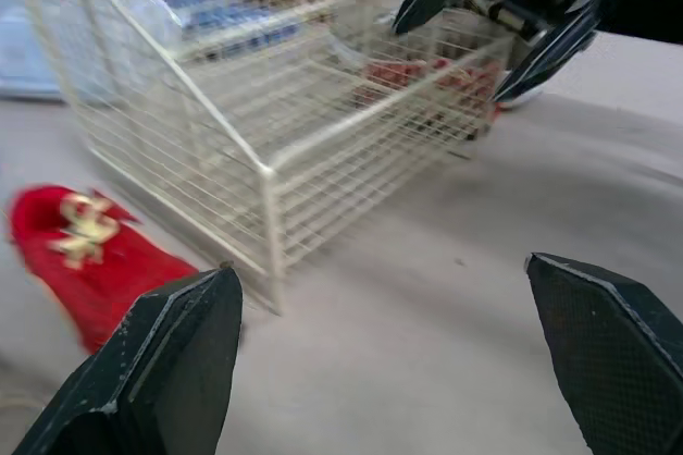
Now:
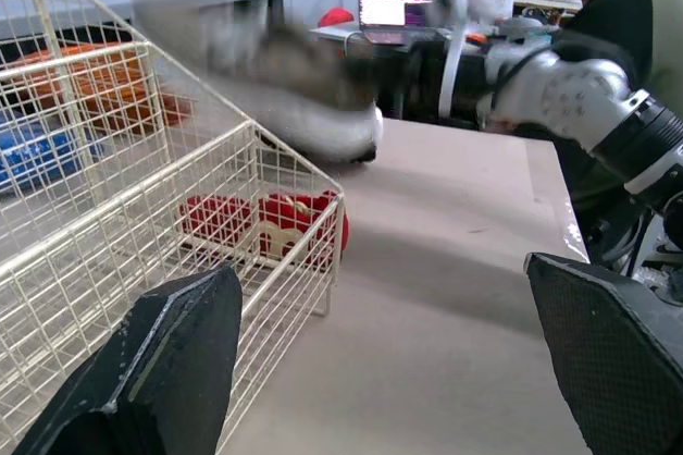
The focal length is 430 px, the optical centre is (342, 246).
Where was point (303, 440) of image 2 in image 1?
[420, 232]
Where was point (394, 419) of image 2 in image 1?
[498, 236]
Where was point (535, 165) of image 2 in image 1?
out of view
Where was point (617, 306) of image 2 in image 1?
on the gripper
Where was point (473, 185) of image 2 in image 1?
[629, 91]
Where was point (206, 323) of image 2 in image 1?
on the gripper
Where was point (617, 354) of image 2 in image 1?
on the gripper
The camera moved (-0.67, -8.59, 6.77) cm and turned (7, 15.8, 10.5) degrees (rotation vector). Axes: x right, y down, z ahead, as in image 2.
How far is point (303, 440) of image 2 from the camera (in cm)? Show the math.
Same point in image 1: (420, 232)
Lens distortion: small
With the camera's turn undone = (420, 232) rotated by (-7, -15.8, -10.5) degrees = (302, 282)
Disparity in y = 282 - 440 = -158 px
Pixels from centre = 282 - 246 = 36 px
Depth = (focal length * move down - pixels from centre * move ahead) / disparity = (430 * (-8.59) - 36 * 6.77) / (-158) = (-3693.7 - 243.72) / (-158) = -3937.42 / (-158) = 24.9 cm
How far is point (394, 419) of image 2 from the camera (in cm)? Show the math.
Same point in image 1: (498, 236)
Lens distortion: small
With the camera's turn undone = (498, 236) rotated by (-7, -15.8, -10.5) degrees = (374, 272)
Disparity in y = 272 - 419 = -147 px
Pixels from centre = 272 - 246 = 26 px
Depth = (focal length * move down - pixels from centre * move ahead) / disparity = (430 * (-8.59) - 26 * 6.77) / (-147) = (-3693.7 - 176.02) / (-147) = -3869.72 / (-147) = 26.3 cm
